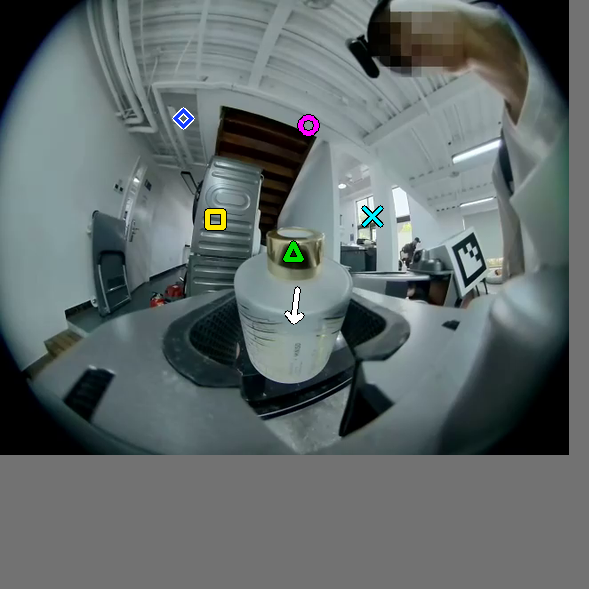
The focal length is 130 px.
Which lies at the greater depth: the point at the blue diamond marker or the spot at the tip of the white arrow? the point at the blue diamond marker
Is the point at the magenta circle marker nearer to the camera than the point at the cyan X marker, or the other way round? the point at the magenta circle marker
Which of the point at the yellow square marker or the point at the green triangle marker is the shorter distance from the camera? the point at the green triangle marker
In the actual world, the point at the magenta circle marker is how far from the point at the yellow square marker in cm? around 142 cm
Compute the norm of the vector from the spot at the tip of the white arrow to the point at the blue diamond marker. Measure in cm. around 250 cm
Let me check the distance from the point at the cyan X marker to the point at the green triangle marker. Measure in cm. around 749 cm
